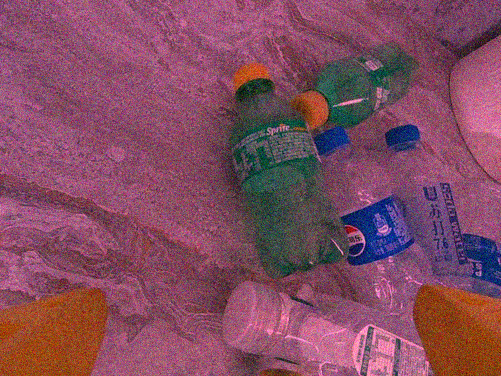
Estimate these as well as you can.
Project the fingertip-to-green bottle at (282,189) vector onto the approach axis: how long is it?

roughly 10.9 cm

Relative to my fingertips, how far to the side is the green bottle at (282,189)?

1.5 cm to the right

